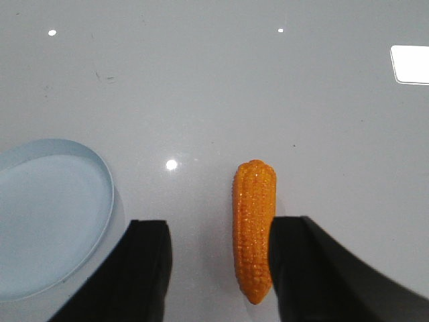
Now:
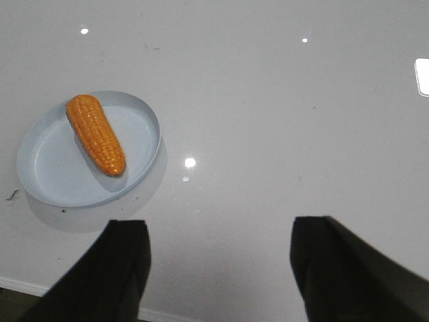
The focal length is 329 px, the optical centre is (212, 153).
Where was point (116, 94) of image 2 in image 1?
[60, 142]
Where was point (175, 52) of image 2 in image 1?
[131, 82]
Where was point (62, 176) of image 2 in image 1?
out of view
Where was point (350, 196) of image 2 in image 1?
hidden
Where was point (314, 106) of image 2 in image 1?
[294, 143]
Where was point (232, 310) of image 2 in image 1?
out of view
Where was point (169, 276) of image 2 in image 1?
out of view
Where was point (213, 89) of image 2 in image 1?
[177, 127]
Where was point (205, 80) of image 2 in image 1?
[167, 116]
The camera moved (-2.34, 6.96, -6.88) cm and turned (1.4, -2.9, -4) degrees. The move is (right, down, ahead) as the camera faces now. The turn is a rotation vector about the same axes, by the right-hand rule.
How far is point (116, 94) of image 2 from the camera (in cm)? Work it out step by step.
Match in image 1: (60, 142)
Lens distortion: small
Corrected for the turn = (60, 142) rotated by (-1.4, 2.9, 4) degrees = (81, 140)
Shift in y = 140 - 94 = 46 px
Pixels from centre = 140 - 153 = -13 px
Depth = (focal length * move down - pixels from centre * move ahead) / shift = (329 * 6.96 - (-13) * (-6.88)) / 46 = (2289.84 - 89.44) / 46 = 2200.4 / 46 = 47.8 cm
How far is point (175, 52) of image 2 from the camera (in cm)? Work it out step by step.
Match in image 1: (131, 82)
Lens distortion: small
Corrected for the turn = (131, 82) rotated by (-1.4, 2.9, 4) degrees = (154, 86)
Shift in y = 86 - 52 = 34 px
Pixels from centre = 86 - 153 = -67 px
Depth = (focal length * move down - pixels from centre * move ahead) / shift = (329 * 6.96 - (-67) * (-6.88)) / 34 = (2289.84 - 460.96) / 34 = 1828.88 / 34 = 53.8 cm
